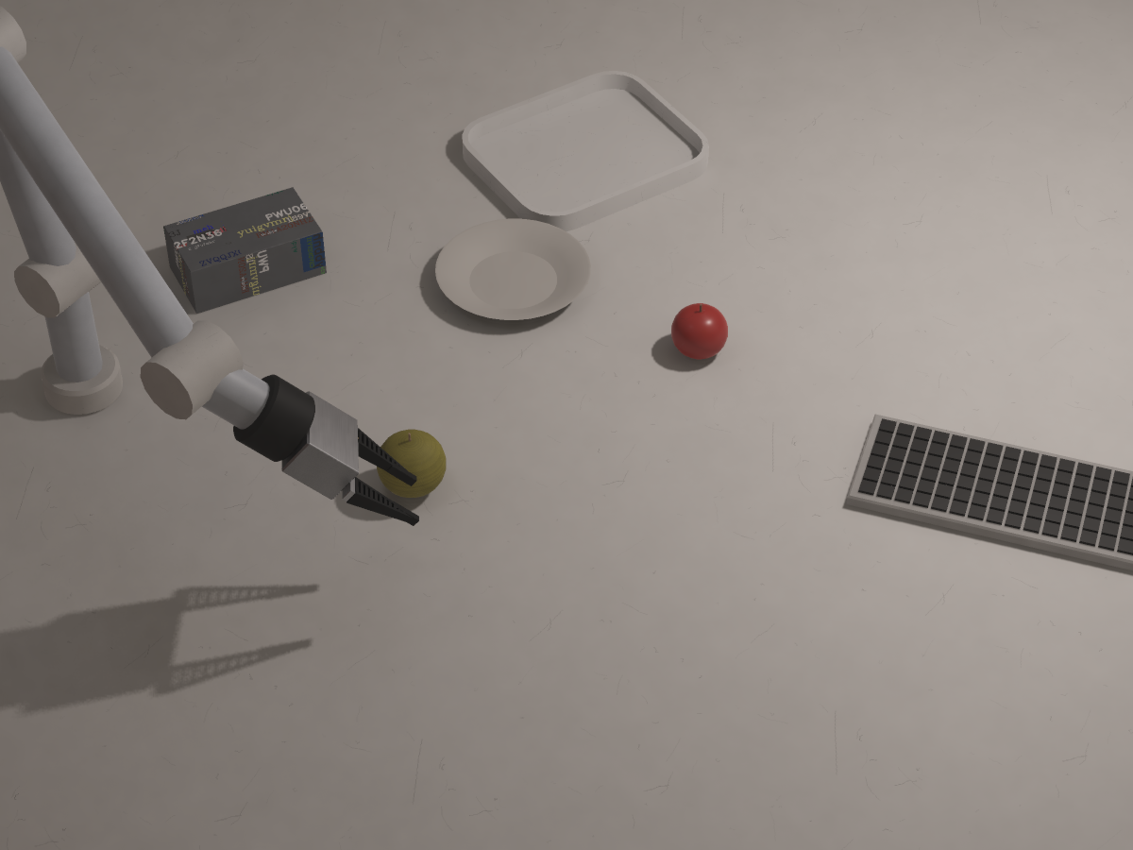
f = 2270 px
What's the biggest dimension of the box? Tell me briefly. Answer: Probably 0.17 m.
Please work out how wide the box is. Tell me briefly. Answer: Maybe 0.11 m.
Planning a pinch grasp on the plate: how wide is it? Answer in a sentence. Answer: I'd say 0.18 m.
